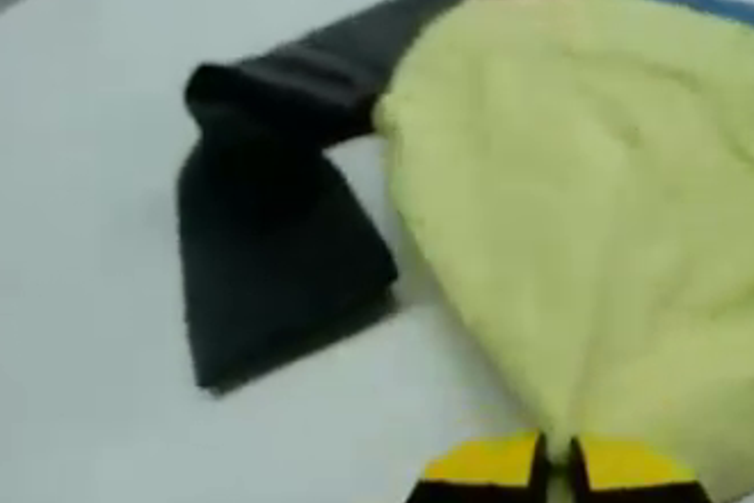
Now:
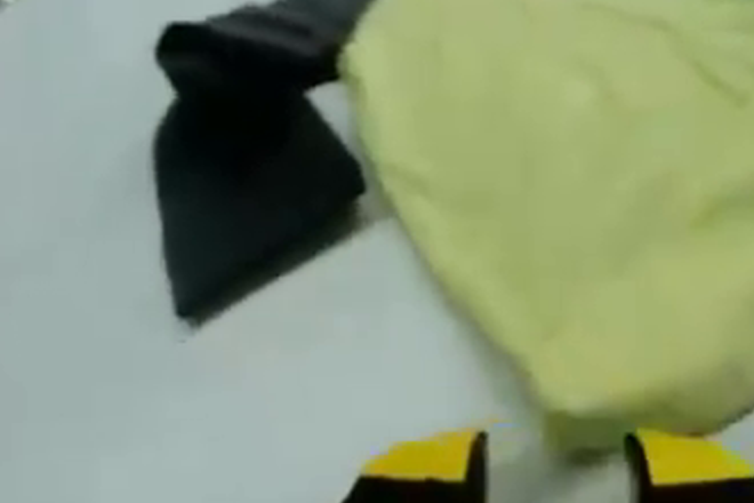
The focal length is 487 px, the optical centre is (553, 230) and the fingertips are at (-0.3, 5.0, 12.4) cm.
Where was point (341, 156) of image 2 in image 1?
[372, 237]
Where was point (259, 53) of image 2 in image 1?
[291, 101]
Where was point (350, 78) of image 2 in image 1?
[385, 130]
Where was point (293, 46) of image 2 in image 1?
[327, 95]
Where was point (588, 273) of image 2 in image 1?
[614, 343]
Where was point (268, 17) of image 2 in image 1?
[303, 61]
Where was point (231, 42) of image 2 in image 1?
[263, 88]
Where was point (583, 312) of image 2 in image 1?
[608, 382]
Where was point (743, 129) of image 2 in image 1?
out of view
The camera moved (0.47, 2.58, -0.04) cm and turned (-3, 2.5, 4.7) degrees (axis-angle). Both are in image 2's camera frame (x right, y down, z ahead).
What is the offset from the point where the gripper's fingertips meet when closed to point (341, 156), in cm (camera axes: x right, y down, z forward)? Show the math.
Match in image 1: (372, 237)
Lens distortion: too large to triangulate
Depth by eye ≈ 18.1 cm
Right of the camera ≈ -8.5 cm
Down from the camera ≈ -3.0 cm
From the fingertips = (right, down, depth) - fingertips = (-8.5, -3.0, 18.1) - (-0.3, 5.0, 12.4) = (-8.2, -8.0, 5.7) cm
Between the fingers? no
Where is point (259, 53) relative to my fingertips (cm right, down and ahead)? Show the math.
Match in image 1: (291, 101)
Lens distortion: too large to triangulate
Depth by eye ≈ 18.8 cm
Right of the camera ≈ -13.8 cm
Down from the camera ≈ -8.3 cm
From the fingertips = (right, down, depth) - fingertips = (-13.8, -8.3, 18.8) - (-0.3, 5.0, 12.4) = (-13.5, -13.3, 6.4) cm
Between the fingers? no
